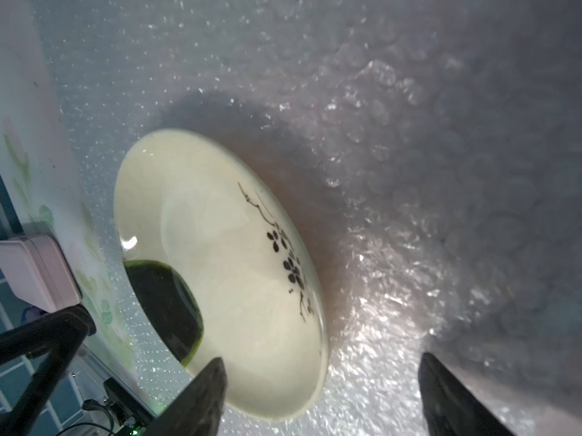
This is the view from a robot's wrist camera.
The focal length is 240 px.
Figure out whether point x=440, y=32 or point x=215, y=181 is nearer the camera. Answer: Point x=440, y=32
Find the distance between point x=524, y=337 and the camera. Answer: 7.1 cm
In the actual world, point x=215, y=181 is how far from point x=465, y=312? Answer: 10.9 cm
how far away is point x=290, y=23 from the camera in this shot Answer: 8.5 cm
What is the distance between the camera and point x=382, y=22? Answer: 7.0 cm
